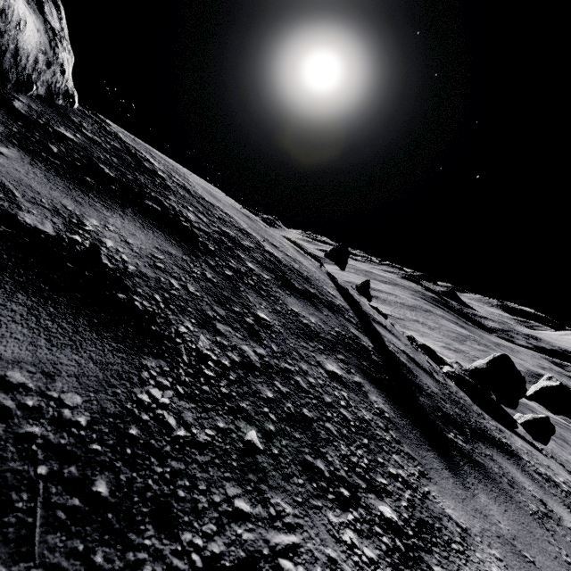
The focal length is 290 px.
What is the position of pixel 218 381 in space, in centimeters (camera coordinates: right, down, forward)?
(-26, 37, 110)

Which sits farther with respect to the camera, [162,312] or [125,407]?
[162,312]

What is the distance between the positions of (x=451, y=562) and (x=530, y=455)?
404cm

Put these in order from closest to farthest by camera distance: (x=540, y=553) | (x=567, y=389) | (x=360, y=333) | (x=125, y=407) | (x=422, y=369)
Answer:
(x=125, y=407) < (x=540, y=553) < (x=360, y=333) < (x=422, y=369) < (x=567, y=389)

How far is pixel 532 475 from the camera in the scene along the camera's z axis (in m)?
2.99

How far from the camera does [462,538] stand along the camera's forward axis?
4.24 feet

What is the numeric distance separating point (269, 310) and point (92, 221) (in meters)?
1.13

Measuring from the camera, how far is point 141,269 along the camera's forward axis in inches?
52.7

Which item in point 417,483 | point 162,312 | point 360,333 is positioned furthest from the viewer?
point 360,333

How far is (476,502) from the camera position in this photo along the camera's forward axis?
1684mm

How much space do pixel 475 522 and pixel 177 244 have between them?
7.43ft

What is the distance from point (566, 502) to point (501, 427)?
1.54 m

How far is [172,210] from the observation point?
2.25m

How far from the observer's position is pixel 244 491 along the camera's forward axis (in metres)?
0.83

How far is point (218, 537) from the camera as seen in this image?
689 millimetres

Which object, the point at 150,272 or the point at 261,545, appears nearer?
the point at 261,545

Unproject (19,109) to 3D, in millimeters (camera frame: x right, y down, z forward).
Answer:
(-1687, -1116, 1809)

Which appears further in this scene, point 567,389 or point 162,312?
point 567,389

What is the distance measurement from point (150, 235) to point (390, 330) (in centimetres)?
464

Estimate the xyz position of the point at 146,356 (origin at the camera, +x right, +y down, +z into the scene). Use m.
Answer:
(-0.47, 0.24, 0.97)

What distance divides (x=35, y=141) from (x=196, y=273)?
1169 millimetres

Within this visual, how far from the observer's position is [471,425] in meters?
3.31

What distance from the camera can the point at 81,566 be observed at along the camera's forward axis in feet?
1.67
